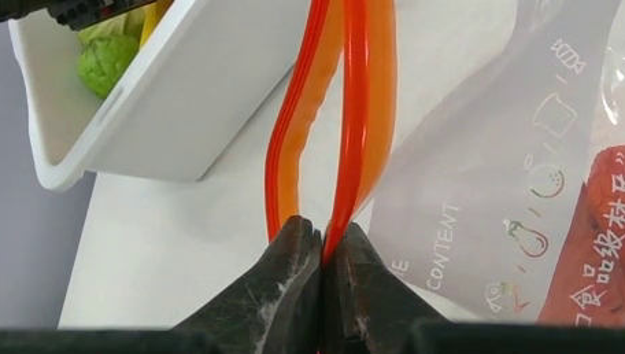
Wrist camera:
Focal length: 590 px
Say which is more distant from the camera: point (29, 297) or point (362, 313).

My answer is point (29, 297).

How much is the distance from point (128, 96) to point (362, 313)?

Approximately 390 mm.

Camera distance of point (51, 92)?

Depth: 585 mm.

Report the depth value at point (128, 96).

Roughly 442 mm from the viewpoint.

